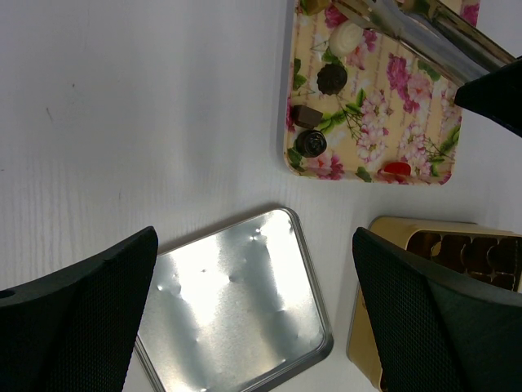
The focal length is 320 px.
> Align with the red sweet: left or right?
right
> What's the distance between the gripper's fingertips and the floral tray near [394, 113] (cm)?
around 26.6 cm
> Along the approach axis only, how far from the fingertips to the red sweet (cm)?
around 16.4 cm
